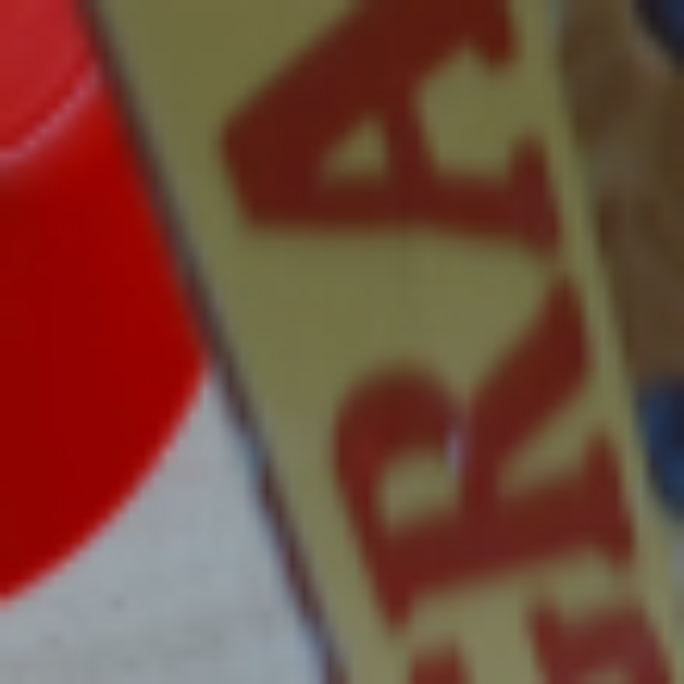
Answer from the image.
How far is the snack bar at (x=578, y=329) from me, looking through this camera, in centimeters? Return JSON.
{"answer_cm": 7.4}

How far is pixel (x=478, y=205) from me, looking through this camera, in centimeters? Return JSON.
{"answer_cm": 7.1}

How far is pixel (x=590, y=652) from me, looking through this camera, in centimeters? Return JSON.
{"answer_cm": 8.5}

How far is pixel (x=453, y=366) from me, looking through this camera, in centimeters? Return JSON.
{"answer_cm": 7.6}

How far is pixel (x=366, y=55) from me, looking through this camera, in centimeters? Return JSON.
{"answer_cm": 6.7}

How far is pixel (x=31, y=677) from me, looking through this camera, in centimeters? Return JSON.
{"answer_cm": 27.6}

